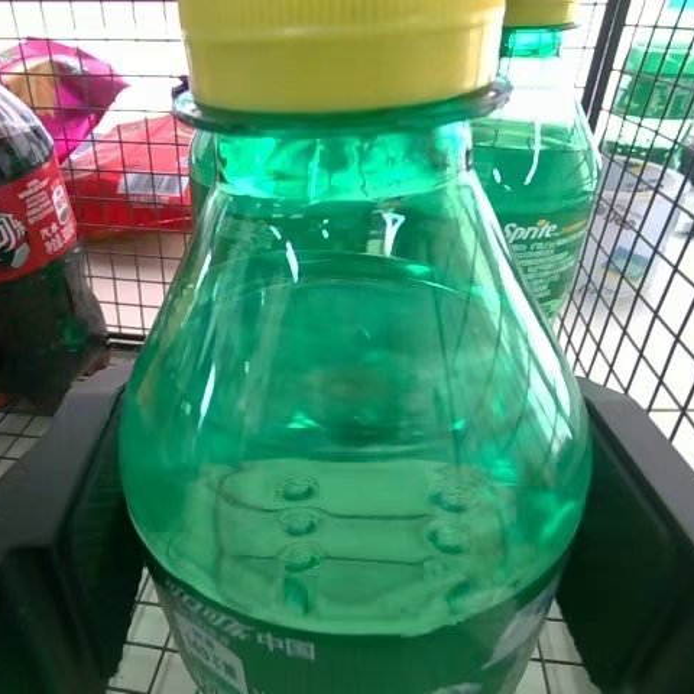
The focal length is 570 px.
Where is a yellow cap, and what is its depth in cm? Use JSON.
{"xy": [328, 44], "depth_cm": 5.1}
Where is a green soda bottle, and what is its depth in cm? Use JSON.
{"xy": [537, 162], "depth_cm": 16.4}
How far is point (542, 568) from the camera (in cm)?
6.2
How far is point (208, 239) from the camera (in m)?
0.07
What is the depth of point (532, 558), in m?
0.06
